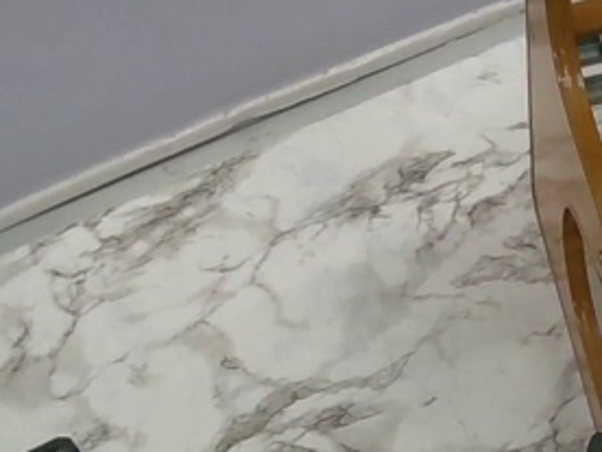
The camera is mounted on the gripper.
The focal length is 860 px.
(1) Measure the straight-line distance from the spot at pixel (374, 105) to the spot at pixel (504, 138). Use cm.
Solution: 9.8 cm
(2) depth of the spot at pixel (241, 221)
Use cm.
Solution: 59.4 cm
(3) Nearer to camera: the spot at pixel (557, 223), or the spot at pixel (504, 138)?
Solution: the spot at pixel (557, 223)
